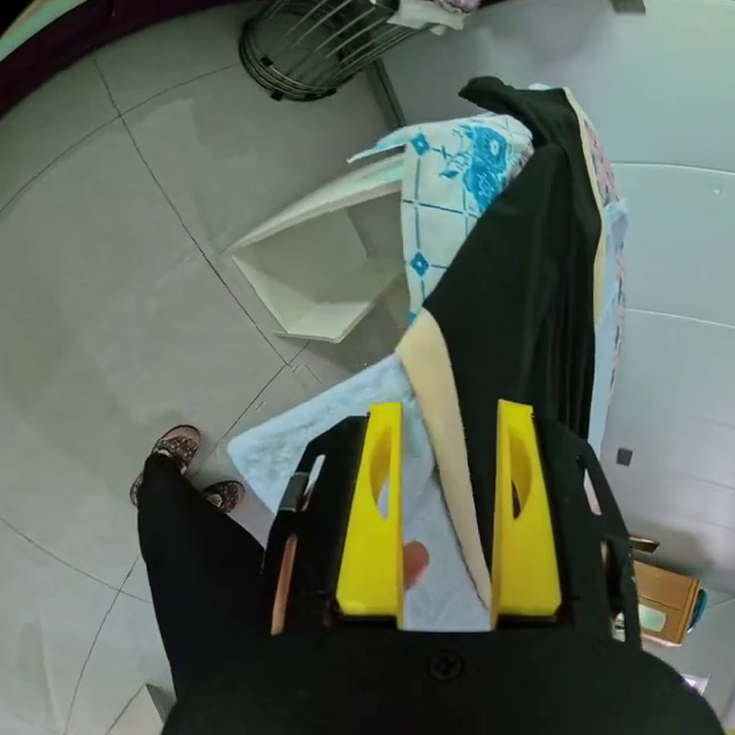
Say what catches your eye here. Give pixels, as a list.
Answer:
- black pants [527, 275]

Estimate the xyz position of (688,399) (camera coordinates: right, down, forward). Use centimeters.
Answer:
(183.0, 12.0, 125.4)

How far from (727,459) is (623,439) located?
818 mm

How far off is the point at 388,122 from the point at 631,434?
2495 millimetres

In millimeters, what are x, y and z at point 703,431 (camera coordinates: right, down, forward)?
(2079, 335, 1269)

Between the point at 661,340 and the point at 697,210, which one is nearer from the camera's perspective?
the point at 697,210

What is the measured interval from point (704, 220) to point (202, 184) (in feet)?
6.194

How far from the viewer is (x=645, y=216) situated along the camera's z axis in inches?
36.89

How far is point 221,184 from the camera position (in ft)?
3.533

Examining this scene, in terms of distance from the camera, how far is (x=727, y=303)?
2.722 feet

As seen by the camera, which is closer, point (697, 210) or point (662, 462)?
point (697, 210)

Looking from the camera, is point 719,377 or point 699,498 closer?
point 719,377

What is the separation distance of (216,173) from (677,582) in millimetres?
5114

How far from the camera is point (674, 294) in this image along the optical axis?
3.364ft

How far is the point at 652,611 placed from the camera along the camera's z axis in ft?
6.380

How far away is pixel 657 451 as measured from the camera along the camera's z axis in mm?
1640

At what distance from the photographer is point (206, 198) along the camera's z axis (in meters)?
1.061

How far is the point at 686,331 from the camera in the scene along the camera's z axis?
1.075 meters
